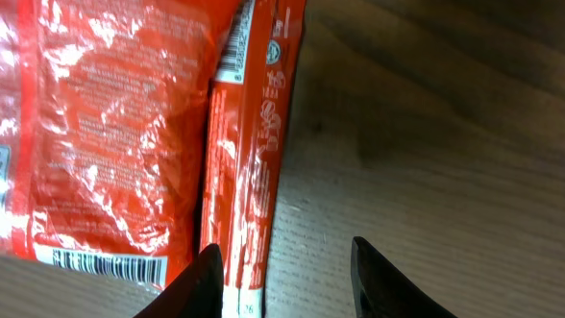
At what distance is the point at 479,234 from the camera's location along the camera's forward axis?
0.418ft

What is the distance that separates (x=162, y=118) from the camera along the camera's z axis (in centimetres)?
9.3

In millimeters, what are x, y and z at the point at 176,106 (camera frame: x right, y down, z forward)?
(-32, -16, 93)

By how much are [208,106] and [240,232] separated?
50 millimetres

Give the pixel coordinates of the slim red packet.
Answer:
(252, 156)

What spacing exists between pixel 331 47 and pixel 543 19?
7.4 cm

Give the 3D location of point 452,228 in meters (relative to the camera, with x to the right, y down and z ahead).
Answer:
(0.069, 0.028, 0.128)

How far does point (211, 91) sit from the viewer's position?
0.101m

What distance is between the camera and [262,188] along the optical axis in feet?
0.382

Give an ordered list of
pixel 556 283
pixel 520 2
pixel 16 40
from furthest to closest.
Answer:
pixel 556 283, pixel 520 2, pixel 16 40

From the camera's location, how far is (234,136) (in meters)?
0.107

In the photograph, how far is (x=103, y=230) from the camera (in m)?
0.106

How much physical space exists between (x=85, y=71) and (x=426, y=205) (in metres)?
0.129

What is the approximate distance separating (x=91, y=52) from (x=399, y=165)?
11.2cm

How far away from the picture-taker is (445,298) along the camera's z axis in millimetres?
135

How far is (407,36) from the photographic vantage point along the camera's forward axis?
0.112 meters

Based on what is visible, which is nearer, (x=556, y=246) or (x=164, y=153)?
(x=164, y=153)

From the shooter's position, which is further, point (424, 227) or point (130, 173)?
point (424, 227)
